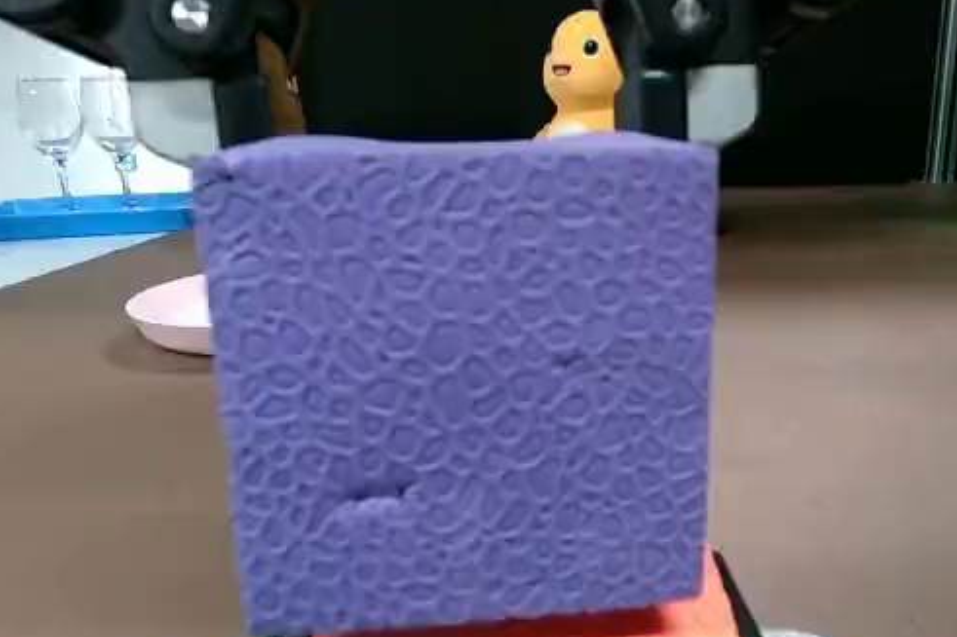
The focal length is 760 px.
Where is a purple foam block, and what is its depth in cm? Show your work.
Pixel: (462, 332)
Endpoints: (221, 393), (709, 357)
Size in pixels = sqrt((709 - 221)^2 + (393 - 357)^2) = 489 px
Actual size ≈ 5.7 cm
Distance from the camera = focal length * actual size / size in pixels = 760 * 5.7 / 489 = 8.9 cm
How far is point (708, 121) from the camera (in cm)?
12.3
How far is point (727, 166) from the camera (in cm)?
132.0
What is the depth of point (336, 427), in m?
0.089
